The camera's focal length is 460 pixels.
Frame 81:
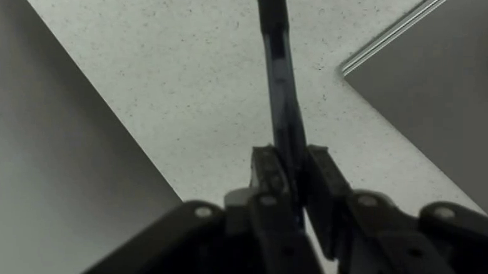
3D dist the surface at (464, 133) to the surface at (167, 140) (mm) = 263
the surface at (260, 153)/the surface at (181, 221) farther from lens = surface at (260, 153)
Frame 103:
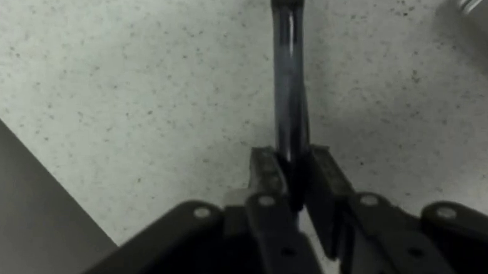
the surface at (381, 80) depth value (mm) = 207
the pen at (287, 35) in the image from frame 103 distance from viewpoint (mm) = 165
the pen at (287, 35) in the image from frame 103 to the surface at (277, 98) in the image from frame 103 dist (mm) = 23
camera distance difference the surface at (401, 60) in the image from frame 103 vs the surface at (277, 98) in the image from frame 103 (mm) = 33
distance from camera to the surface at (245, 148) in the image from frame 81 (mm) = 443
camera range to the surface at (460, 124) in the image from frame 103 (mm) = 219
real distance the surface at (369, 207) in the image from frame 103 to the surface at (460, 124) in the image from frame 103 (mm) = 115
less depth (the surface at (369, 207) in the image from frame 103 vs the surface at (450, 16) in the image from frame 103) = surface at (369, 207) in the image from frame 103
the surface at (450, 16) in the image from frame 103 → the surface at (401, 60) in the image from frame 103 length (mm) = 25
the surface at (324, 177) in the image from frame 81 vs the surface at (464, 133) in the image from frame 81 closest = surface at (324, 177) in the image from frame 81
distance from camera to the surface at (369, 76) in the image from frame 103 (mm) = 206
